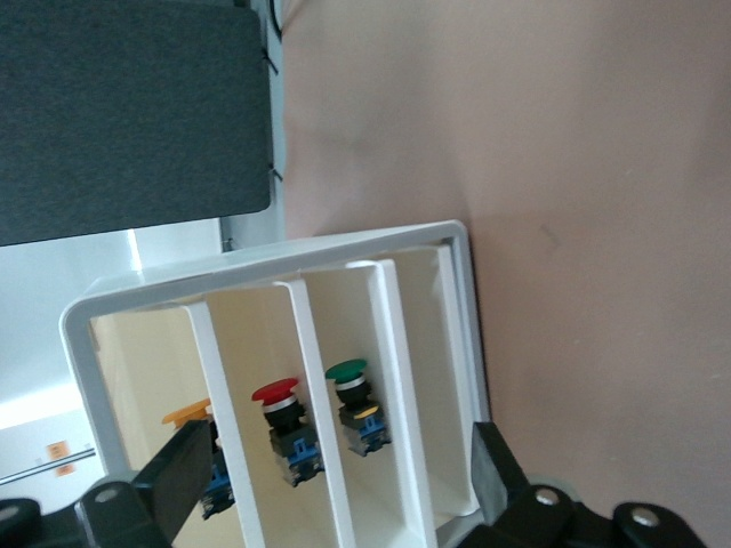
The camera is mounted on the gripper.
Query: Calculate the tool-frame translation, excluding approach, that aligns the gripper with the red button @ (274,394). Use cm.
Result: left 6.3 cm and down 4.3 cm
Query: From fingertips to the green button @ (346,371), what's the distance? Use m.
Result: 0.218 m
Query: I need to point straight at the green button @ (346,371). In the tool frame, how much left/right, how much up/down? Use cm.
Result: left 0.9 cm and down 3.7 cm
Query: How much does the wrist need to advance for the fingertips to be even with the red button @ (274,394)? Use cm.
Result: 17.4 cm
